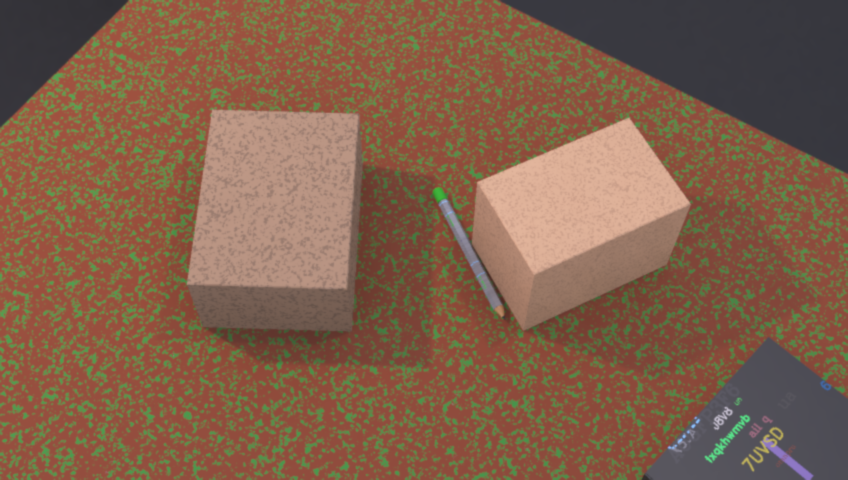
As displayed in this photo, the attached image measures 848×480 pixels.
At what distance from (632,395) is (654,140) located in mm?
238

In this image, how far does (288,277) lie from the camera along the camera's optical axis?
84.7cm

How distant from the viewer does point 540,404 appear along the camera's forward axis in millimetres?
879

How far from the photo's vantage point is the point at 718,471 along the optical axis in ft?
2.740

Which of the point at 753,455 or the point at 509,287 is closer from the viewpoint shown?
the point at 753,455

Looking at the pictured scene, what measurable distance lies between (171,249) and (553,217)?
0.316m

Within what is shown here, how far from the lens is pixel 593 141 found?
34.69 inches

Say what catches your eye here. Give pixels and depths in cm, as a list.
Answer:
- pencil (469,251): 93.4 cm

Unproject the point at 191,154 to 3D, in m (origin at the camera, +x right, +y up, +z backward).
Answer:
(-0.198, 0.073, -0.988)

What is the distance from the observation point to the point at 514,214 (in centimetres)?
84.9

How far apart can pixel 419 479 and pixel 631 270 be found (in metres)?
0.233

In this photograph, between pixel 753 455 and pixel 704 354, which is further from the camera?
pixel 704 354

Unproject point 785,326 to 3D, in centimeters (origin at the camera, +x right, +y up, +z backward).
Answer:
(28.5, -6.8, -91.3)

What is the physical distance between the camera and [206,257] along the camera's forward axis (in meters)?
0.855

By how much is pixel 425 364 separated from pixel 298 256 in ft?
0.433

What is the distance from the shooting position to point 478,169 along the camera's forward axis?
0.983m

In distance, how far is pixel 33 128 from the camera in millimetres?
1000
